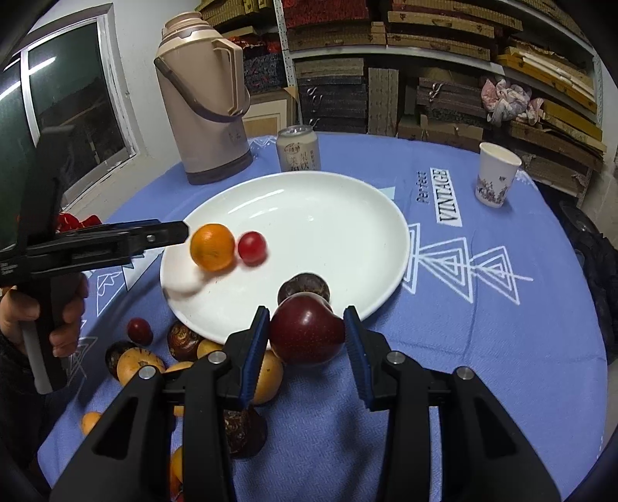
Can you estimate how wide the dark red plum actually is? Measure in cm. Round it.
=> 4 centimeters.
At what distance from the camera does the drink can appear? Measure in cm. Round it.
=> 32 centimeters.
What distance separates the paper cup at (496,176) from the tall beige thermos at (204,115)? Measure in cm. Round it.
=> 48 centimeters.
Report the depth value at the paper cup. Measure in cm. Round it.
=> 24 centimeters.
